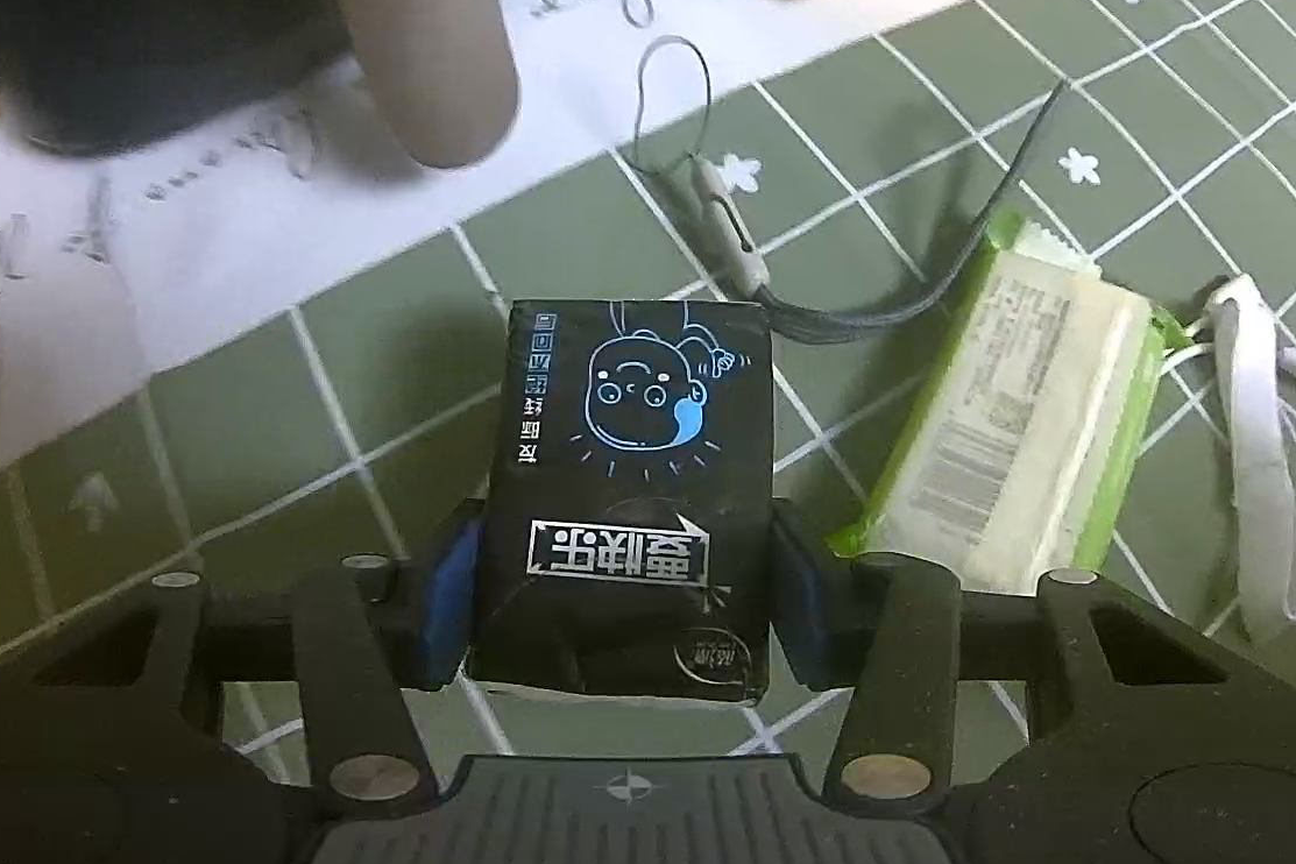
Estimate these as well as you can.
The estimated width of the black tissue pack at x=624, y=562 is five centimetres.
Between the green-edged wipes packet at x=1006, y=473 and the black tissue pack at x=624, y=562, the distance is nine centimetres.
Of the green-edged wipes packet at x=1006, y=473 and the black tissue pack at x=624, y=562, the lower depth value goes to the black tissue pack.
